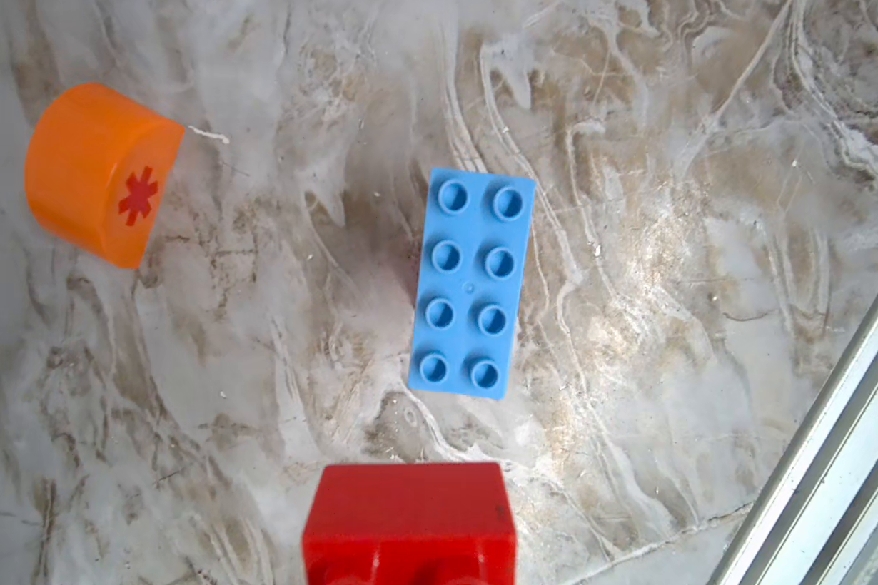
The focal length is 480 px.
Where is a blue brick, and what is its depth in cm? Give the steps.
Position in the image: (480, 207)
Edge pixels: (419, 278), (520, 289)
Span in the image = √((520 - 419)² + (289 - 278)²) = 102 px
True span ≈ 3.1 cm
Distance = focal length · true span / span in the image = 480 · 3.1 / 102 = 14.6 cm
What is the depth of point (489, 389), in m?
0.152
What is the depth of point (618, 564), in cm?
25.1
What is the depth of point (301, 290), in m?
0.224
